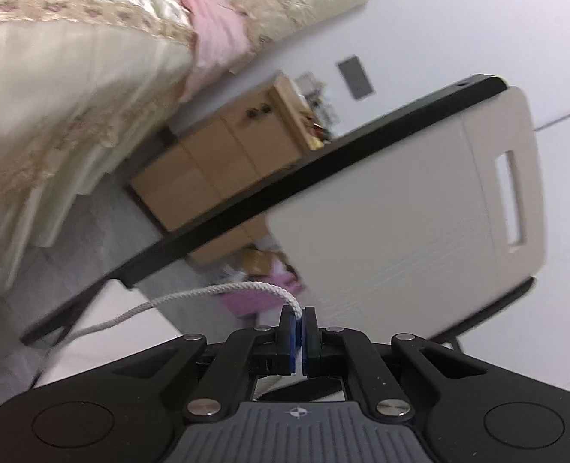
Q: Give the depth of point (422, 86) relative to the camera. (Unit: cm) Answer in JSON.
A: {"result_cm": 116.3}
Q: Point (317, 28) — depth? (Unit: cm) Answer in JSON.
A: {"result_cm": 105.2}
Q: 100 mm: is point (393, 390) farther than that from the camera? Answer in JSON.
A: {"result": false}
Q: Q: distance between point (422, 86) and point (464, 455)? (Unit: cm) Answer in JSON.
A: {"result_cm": 140.5}
